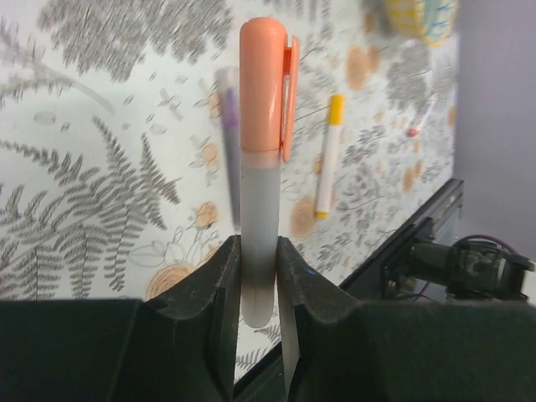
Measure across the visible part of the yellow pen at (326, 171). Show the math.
Real size: about 12.5 cm
Edge pixels: (320, 219), (338, 93)
Size in pixels = sqrt((338 - 320)^2 + (219 - 93)^2) = 127 px
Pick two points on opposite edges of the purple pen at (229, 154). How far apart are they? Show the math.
Real size: about 10.2 cm
Edge pixels: (227, 67), (231, 209)
Size in pixels = sqrt((231 - 227)^2 + (209 - 67)^2) = 142 px
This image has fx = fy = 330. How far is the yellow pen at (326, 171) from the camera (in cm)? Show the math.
Distance = focal length * real size / size in pixels = 330 * 12.5 / 127 = 32.5 cm
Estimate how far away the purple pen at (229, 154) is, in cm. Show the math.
Distance = focal length * real size / size in pixels = 330 * 10.2 / 142 = 23.7 cm
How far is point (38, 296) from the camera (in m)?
0.165
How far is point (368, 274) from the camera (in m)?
0.442
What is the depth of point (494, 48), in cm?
58.7
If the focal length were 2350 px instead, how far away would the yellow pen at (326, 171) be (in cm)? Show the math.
Distance = focal length * real size / size in pixels = 2350 * 12.5 / 127 = 231.3 cm
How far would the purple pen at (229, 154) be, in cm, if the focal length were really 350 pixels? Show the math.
Distance = focal length * real size / size in pixels = 350 * 10.2 / 142 = 25.1 cm
